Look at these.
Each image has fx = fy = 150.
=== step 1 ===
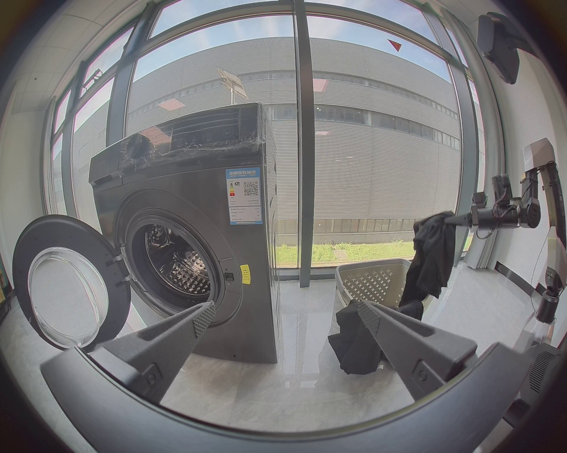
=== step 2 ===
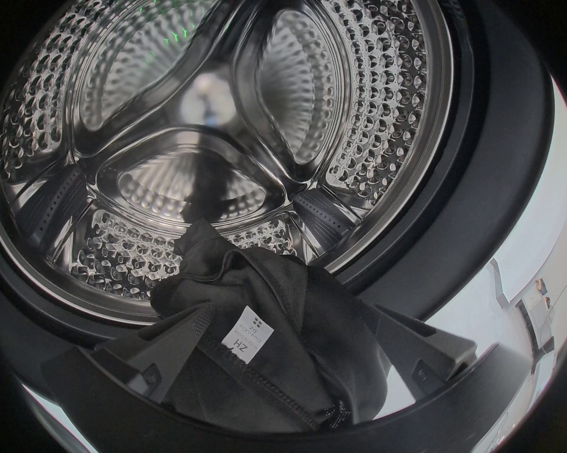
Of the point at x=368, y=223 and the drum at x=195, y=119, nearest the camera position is the point at x=368, y=223.
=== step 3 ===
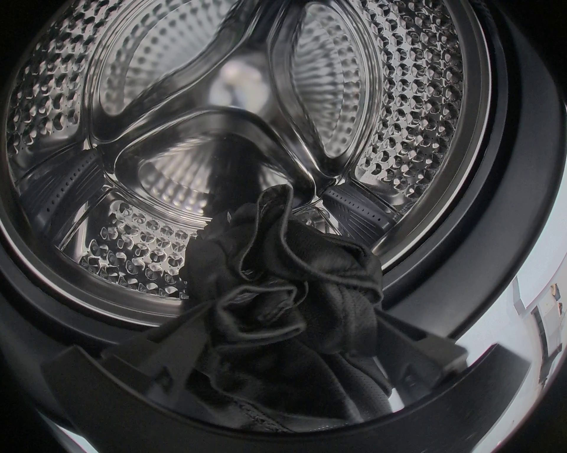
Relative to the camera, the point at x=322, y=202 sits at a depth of 30.4 cm.
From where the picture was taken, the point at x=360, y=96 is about 20.8 cm away.
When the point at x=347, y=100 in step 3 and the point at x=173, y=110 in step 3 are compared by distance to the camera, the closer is the point at x=173, y=110 in step 3.
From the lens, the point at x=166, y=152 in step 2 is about 18.5 cm away.
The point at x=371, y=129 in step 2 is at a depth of 20.6 cm.
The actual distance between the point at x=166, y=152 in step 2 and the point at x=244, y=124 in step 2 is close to 12.9 cm.
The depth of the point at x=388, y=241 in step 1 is 100.9 cm.
